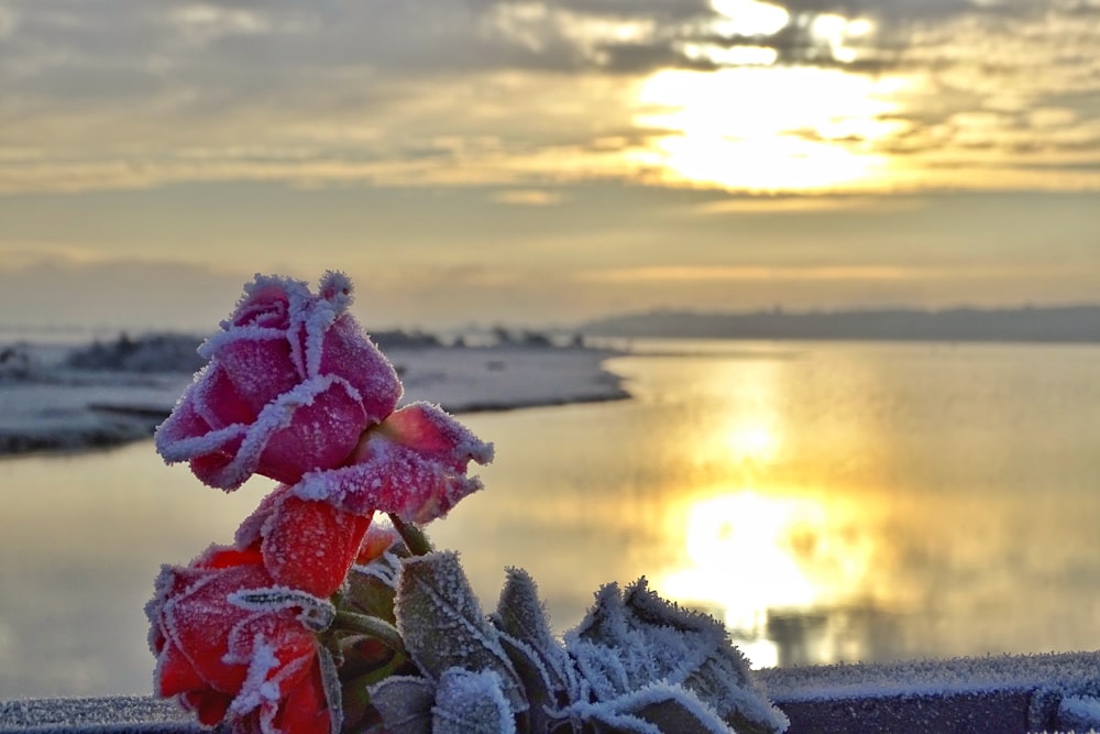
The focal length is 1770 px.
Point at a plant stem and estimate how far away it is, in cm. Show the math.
Location: (371, 628)
Endpoints: (337, 614), (404, 642)
Apparent size = sqrt((404 - 337)^2 + (642 - 614)^2) = 73 px
Real size: about 1.7 cm
Distance = focal length * real size / apparent size = 1770 * 1.7 / 73 = 41.2 cm
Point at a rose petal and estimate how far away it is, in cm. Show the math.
Location: (405, 468)
Endpoints: (297, 494), (491, 446)
Apparent size = sqrt((491 - 297)^2 + (494 - 446)^2) = 200 px
Real size: about 4.4 cm
Distance = focal length * real size / apparent size = 1770 * 4.4 / 200 = 38.9 cm
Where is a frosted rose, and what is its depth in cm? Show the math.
Location: (282, 386)
Endpoints: (169, 461), (359, 325)
Apparent size = sqrt((359 - 169)^2 + (461 - 325)^2) = 234 px
Real size: about 5.2 cm
Distance = focal length * real size / apparent size = 1770 * 5.2 / 234 = 39.3 cm
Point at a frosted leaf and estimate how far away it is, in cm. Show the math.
Location: (449, 623)
Endpoints: (403, 561), (516, 711)
Apparent size = sqrt((516 - 403)^2 + (711 - 561)^2) = 188 px
Real size: about 4.4 cm
Distance = focal length * real size / apparent size = 1770 * 4.4 / 188 = 41.4 cm
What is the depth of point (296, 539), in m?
0.395
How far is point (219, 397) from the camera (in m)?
0.392
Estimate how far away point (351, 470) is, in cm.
38.5
